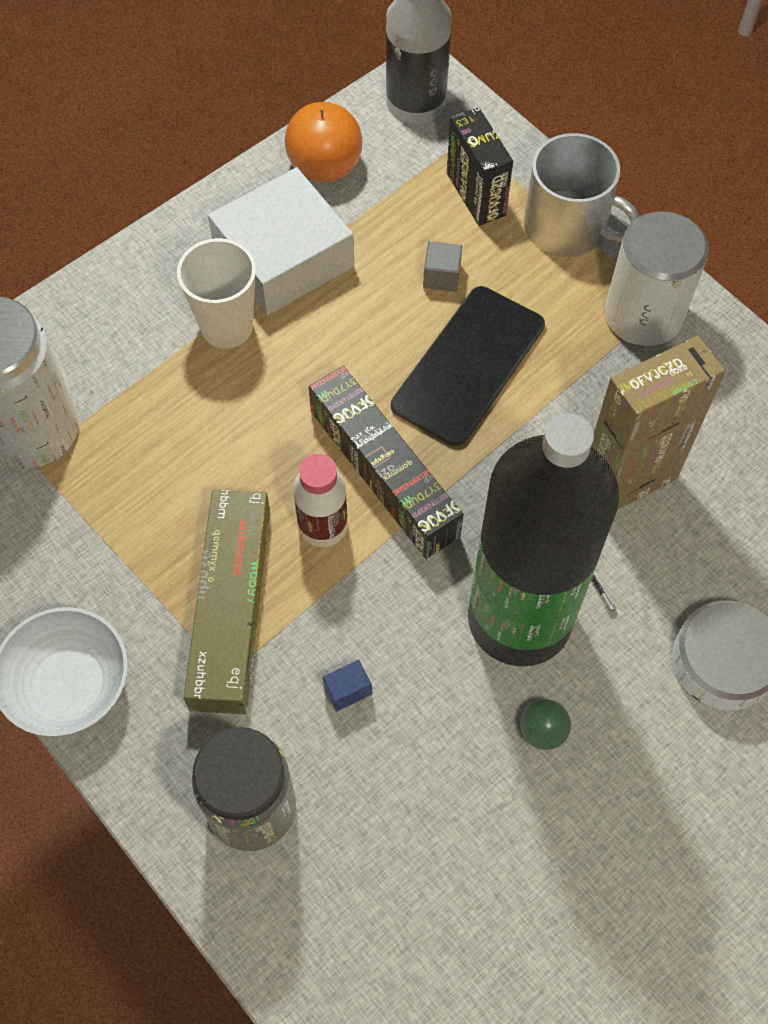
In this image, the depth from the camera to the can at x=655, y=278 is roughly one hundred ten centimetres.
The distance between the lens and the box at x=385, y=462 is one hundred nine centimetres.
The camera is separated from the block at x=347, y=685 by one hundred three centimetres.
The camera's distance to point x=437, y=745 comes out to one hundred four centimetres.
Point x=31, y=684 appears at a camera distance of one hundred five centimetres.
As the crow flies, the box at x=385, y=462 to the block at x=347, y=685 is nineteen centimetres.
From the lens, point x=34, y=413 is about one hundred seven centimetres away.
